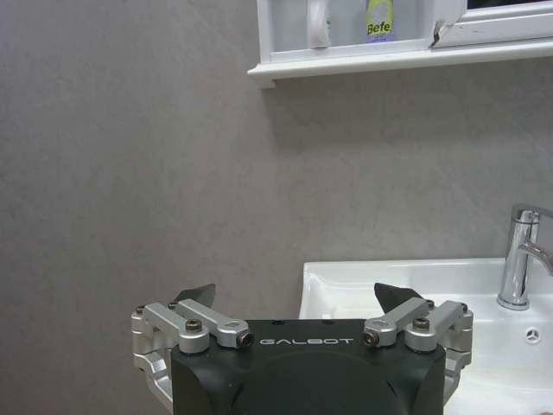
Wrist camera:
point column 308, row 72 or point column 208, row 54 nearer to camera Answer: Point column 308, row 72 is nearer the lens.
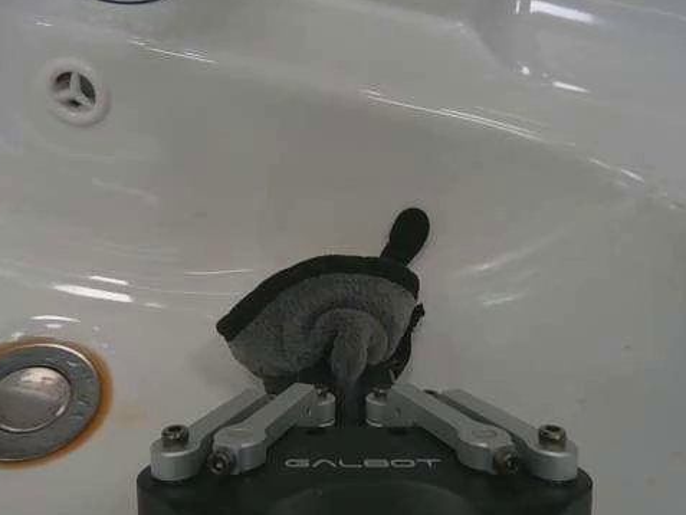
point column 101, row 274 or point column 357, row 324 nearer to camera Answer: Point column 357, row 324 is nearer the lens.
